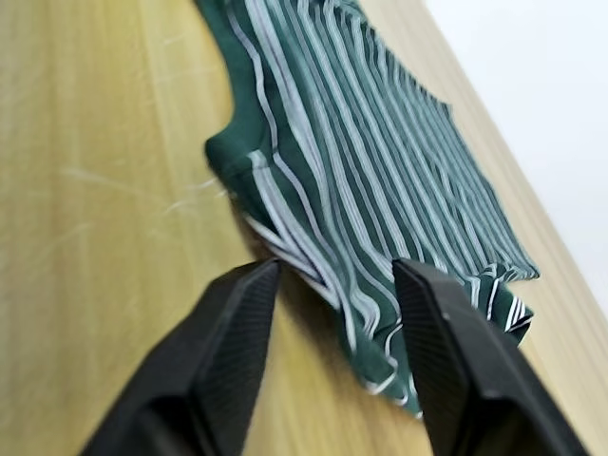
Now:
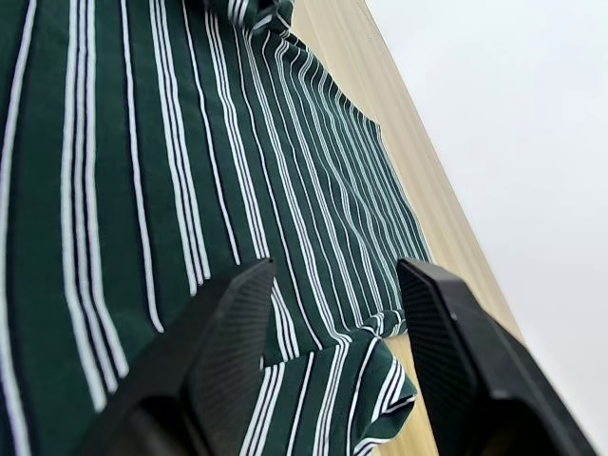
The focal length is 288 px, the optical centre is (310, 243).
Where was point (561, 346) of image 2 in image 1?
out of view
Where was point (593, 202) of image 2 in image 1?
out of view
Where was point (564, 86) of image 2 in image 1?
out of view
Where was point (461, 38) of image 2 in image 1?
out of view
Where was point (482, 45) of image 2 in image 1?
out of view
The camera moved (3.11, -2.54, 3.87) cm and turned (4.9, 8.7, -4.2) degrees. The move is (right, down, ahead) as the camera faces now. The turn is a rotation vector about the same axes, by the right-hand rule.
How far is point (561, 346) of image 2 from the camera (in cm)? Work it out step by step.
Same point in image 1: out of view, so can't triangulate
Depth by eye ~ 54.5 cm
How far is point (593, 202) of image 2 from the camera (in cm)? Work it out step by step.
Same point in image 1: out of view, so can't triangulate
Depth by eye ~ 52.4 cm
